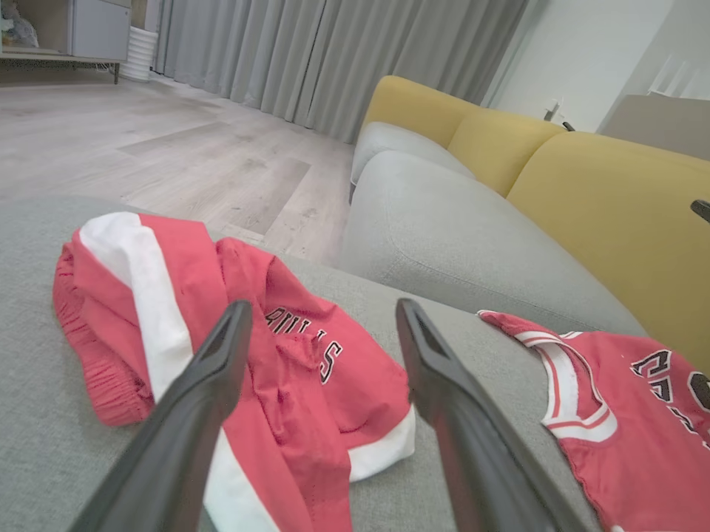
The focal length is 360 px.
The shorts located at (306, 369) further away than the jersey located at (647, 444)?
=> no
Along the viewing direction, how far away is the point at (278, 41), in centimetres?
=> 312.7
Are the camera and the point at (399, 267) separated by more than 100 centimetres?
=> no
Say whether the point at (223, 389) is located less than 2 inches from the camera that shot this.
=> no
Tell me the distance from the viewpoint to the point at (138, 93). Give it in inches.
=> 91.6
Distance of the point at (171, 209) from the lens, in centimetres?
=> 113.3
